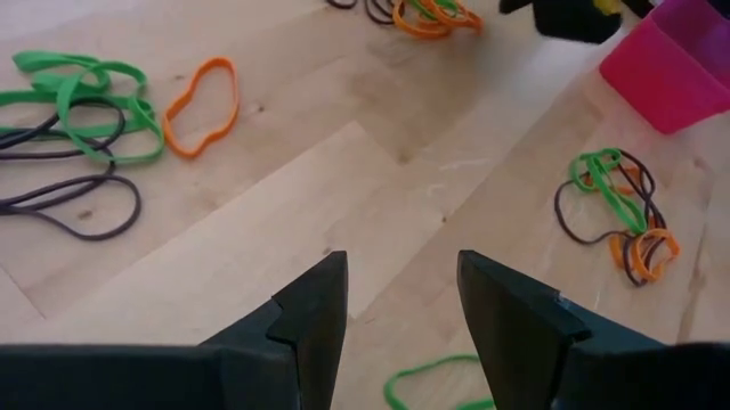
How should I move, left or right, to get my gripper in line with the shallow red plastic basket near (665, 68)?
I'd say right.
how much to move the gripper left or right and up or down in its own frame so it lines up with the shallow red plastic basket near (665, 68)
Go 0.292 m right and 0.063 m up.
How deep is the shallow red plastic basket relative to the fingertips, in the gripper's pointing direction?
About 0.304 m along the axis.
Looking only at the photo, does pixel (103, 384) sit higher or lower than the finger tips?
Pixel (103, 384) is lower in the photo.
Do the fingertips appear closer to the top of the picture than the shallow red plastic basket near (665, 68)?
No.
